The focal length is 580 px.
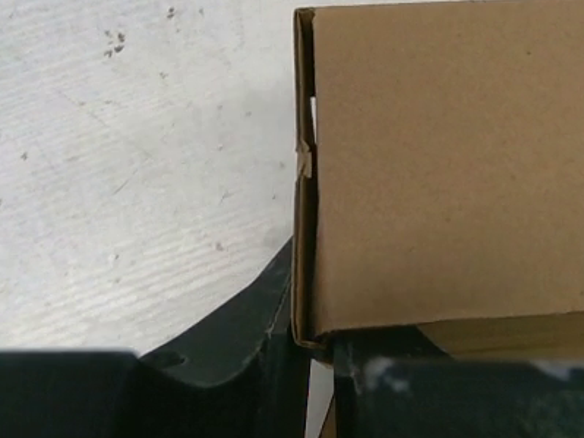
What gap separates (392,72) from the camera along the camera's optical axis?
0.331 feet

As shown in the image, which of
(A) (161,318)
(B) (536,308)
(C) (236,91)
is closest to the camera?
(B) (536,308)

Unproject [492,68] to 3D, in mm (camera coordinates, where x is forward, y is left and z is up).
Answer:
(98, -36, 27)

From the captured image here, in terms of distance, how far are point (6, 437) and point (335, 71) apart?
0.272 ft

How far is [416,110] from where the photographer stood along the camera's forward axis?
3.85 inches

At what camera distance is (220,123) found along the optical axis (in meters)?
0.231

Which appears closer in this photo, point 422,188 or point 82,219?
point 422,188

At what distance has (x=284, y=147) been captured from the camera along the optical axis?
0.756 feet

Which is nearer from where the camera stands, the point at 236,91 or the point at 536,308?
the point at 536,308

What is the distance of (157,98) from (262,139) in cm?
4.5

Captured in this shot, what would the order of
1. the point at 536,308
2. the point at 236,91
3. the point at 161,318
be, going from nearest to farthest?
1. the point at 536,308
2. the point at 161,318
3. the point at 236,91

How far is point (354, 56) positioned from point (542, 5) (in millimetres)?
36

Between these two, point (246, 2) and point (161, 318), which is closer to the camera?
point (161, 318)

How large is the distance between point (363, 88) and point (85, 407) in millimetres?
79

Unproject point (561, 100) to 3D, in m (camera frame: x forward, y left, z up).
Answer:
(0.095, -0.047, 0.021)

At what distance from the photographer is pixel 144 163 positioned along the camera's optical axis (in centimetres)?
22.5

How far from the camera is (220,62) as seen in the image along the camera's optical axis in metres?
0.236

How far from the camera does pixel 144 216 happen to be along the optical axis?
0.725ft

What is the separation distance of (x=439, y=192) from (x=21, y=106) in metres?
0.189

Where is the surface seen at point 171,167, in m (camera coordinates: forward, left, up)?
(0.226, 0.046, 0.020)

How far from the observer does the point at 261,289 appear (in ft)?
0.357

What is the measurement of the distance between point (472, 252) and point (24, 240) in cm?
17.8

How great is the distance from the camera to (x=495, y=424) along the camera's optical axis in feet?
0.103
